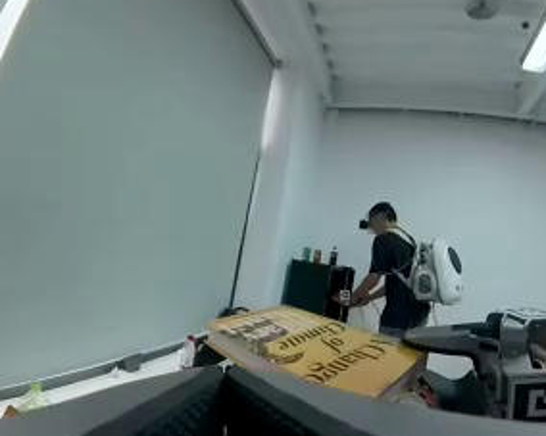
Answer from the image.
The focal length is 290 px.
Tell me how far into the scene pixel <20, 363> sits, measured from the camera.
A. 1.130 m
B. 0.641 m
C. 1.992 m
D. 0.364 m
B.
Now determine: pixel <173, 79> or pixel <233, 121>, which is farther from the camera?
A. pixel <233, 121>
B. pixel <173, 79>
A.
Camera-to-pixel <12, 394> range?
A. 0.617 m
B. 1.028 m
A.
Which is closer: pixel <187, 43>, pixel <316, 41>?
A. pixel <187, 43>
B. pixel <316, 41>
A.
I'd like the distance from the camera to pixel <129, 379>.
A. 1.072 m
B. 0.540 m
A.
